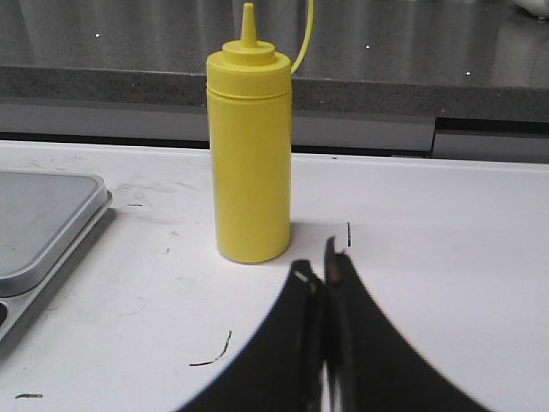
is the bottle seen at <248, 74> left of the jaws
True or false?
true
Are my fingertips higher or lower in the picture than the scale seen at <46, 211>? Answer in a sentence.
In the picture, the fingertips appear lower than the scale seen at <46, 211>.
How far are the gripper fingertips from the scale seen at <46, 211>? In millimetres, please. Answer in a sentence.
It measures 357 millimetres.
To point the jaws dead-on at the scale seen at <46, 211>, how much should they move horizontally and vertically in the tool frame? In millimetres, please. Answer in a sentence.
It's 219 millimetres left and 108 millimetres down in the gripper's frame.
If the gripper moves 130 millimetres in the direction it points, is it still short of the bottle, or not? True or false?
true
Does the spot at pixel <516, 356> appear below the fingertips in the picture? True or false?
True.
